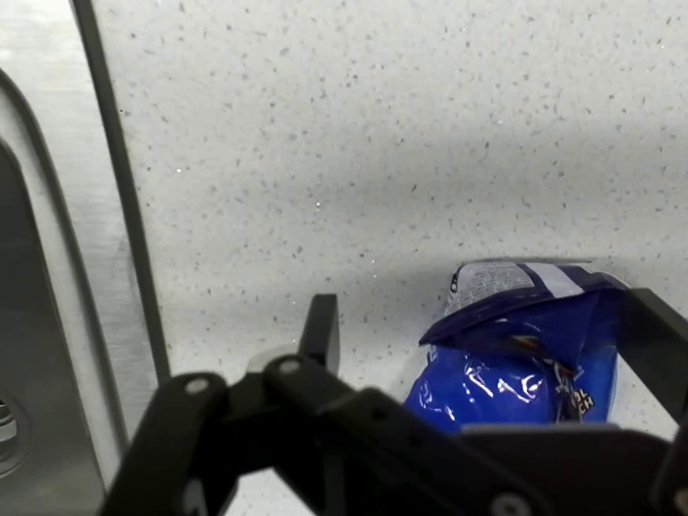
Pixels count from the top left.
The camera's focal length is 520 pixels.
- real distance point (46, 335) to the packet at (504, 383): 0.36 m
- depth at the packet at (504, 383): 0.24 m
- point (145, 162) depth estimate: 0.25 m
- farther one between point (140, 327) and point (140, 115): point (140, 327)
